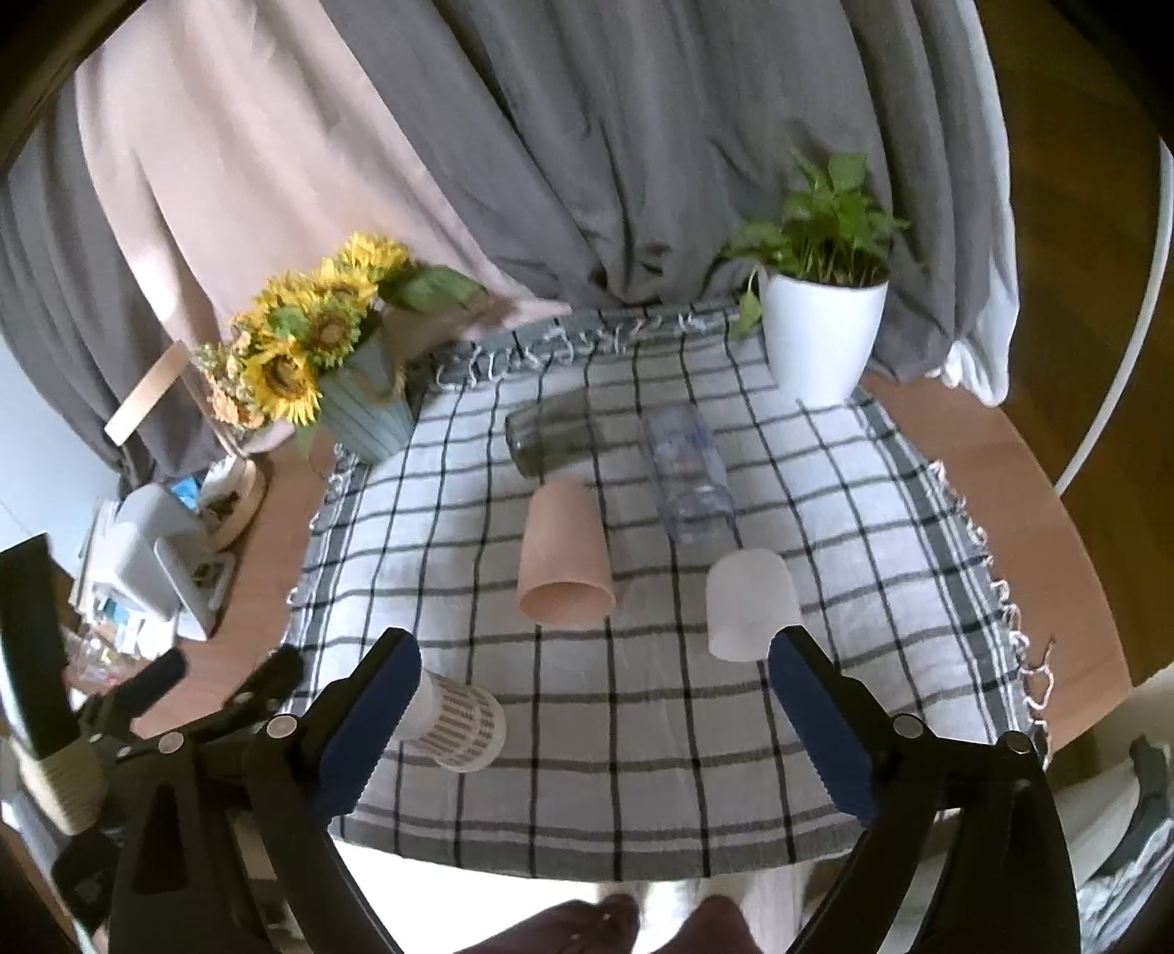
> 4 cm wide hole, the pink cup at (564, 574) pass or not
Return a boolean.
false
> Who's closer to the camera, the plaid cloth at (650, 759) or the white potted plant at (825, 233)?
the plaid cloth
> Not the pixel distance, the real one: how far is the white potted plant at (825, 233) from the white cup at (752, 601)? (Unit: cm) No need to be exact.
Somewhere around 34 cm.
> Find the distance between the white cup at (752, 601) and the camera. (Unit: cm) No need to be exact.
Roughly 28 cm from the viewpoint.
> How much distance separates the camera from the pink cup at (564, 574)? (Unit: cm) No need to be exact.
The depth is 31 cm.
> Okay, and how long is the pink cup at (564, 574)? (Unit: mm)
It comes to about 122 mm.
